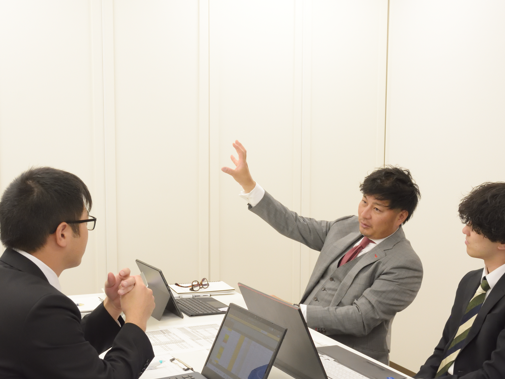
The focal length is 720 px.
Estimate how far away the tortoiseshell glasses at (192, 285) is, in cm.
320.8
